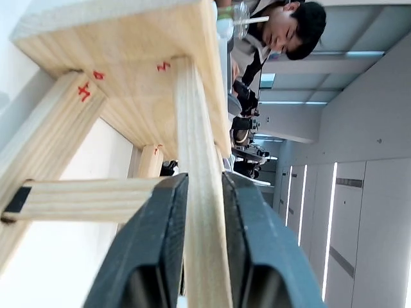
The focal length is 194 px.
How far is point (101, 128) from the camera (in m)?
0.266
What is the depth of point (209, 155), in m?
0.129
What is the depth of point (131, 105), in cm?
23.8
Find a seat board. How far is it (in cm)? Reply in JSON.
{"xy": [123, 38], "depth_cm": 14.8}
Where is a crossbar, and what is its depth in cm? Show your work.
Pixel: (83, 199)
Edges: (82, 180), (83, 221)
Apparent span = √((83 - 82)² + (221 - 180)²) = 41 px
Actual span ≈ 3.0 cm
Depth = focal length · actual span / apparent span = 194 · 3.0 / 41 = 14.2 cm
